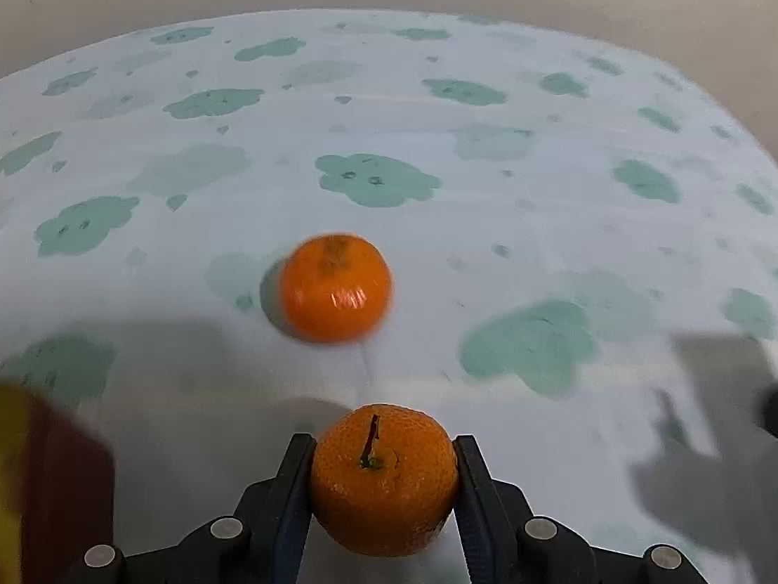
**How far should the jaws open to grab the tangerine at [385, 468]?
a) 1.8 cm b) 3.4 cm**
b

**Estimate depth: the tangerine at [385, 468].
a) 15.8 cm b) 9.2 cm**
b

